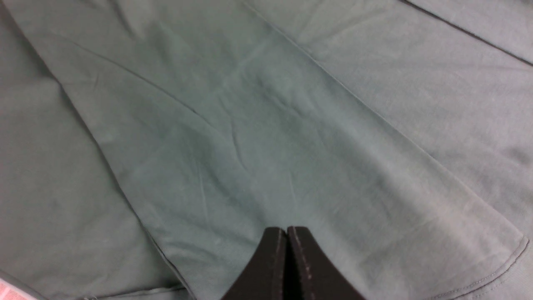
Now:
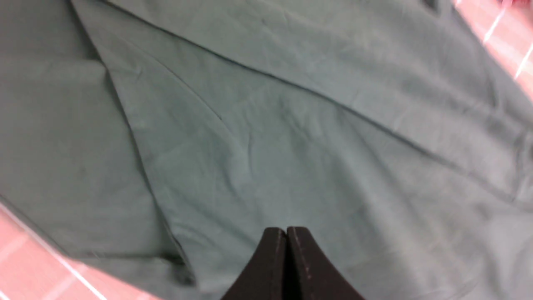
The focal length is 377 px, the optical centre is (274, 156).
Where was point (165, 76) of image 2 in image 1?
[125, 78]
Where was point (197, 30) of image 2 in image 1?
[152, 19]
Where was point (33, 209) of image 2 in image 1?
[7, 258]
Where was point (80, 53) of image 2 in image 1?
[31, 72]
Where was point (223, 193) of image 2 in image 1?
[214, 197]
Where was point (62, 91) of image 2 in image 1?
[16, 120]
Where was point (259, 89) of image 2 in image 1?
[234, 70]
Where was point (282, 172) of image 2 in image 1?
[277, 158]
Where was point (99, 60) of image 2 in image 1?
[50, 75]
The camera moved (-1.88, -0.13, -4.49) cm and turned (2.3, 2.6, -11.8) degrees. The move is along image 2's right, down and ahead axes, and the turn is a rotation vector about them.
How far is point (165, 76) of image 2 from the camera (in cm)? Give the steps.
Match in image 1: (125, 78)
Lens distortion: small
Corrected for the turn = (125, 78) rotated by (-2.3, -2.6, 11.8) degrees = (124, 62)
Shift in x = 124 - 165 = -41 px
Pixels from centre = 124 - 274 = -150 px
Depth = (focal length × move right - pixels from centre × move ahead) / shift = (377 × (-1.88) - (-150) × (-4.49)) / (-41) = (-708.76 - 673.5) / (-41) = -1382.26 / (-41) = 33.7 cm
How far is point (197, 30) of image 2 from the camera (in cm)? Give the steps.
Match in image 1: (152, 19)
Lens distortion: small
Corrected for the turn = (152, 19) rotated by (-2.3, -2.6, 11.8) degrees = (164, 10)
Shift in x = 164 - 197 = -33 px
Pixels from centre = 164 - 274 = -110 px
Depth = (focal length × move right - pixels from centre × move ahead) / shift = (377 × (-1.88) - (-110) × (-4.49)) / (-33) = (-708.76 - 493.9) / (-33) = -1202.66 / (-33) = 36.4 cm
